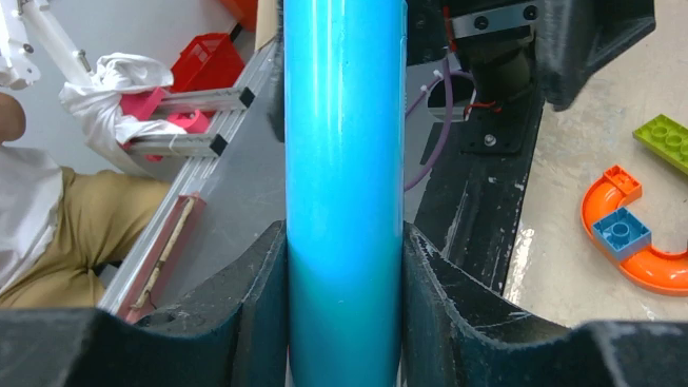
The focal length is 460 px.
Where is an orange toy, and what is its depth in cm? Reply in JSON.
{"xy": [672, 273], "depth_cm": 35.8}
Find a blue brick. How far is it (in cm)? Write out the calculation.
Location: (623, 233)
Opposite edges: (607, 216), (636, 250)
Size in pixels = sqrt((636 - 607)**2 + (250 - 216)**2) = 45 px
True size ~ 3.5 cm
Depth = focal length * true size / size in pixels = 460 * 3.5 / 45 = 35.8 cm
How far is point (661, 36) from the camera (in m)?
0.505
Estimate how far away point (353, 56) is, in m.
0.112
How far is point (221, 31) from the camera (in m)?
2.965
